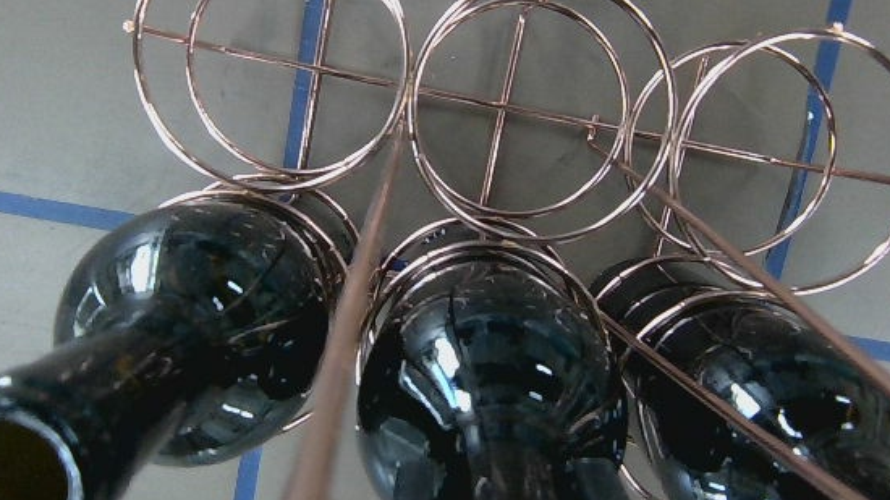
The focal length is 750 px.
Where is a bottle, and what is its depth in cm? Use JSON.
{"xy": [191, 327], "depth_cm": 16.7}
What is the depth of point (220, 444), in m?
0.195
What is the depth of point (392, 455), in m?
0.186
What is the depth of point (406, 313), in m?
0.210
